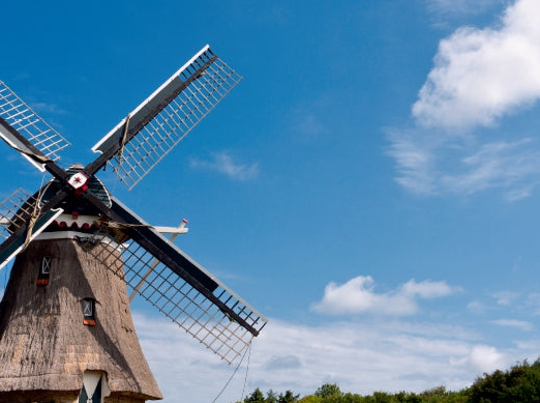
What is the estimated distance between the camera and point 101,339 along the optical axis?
91.1ft

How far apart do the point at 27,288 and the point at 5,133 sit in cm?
649

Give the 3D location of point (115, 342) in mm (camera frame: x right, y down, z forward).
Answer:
(-6053, 5489, 28106)

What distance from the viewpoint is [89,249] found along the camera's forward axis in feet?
95.4

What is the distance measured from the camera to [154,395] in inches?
1127

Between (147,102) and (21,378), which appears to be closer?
(21,378)

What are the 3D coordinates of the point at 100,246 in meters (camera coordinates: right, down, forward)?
(-6.97, 1.83, 29.38)

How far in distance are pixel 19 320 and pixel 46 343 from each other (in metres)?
1.72

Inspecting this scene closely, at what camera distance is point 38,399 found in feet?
86.0

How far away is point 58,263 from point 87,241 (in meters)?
1.44

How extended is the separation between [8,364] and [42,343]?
1.40 m

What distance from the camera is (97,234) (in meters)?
29.2

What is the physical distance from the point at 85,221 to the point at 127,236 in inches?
76.6

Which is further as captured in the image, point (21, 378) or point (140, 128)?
point (140, 128)

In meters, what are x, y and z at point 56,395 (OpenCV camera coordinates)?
(-7.77, 7.02, 26.16)

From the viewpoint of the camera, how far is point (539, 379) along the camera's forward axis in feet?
137

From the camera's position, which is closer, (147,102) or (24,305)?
(24,305)

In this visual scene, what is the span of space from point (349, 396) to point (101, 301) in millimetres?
26220

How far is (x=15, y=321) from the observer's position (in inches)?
1083

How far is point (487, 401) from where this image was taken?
1697 inches

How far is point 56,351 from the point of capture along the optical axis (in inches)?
1039
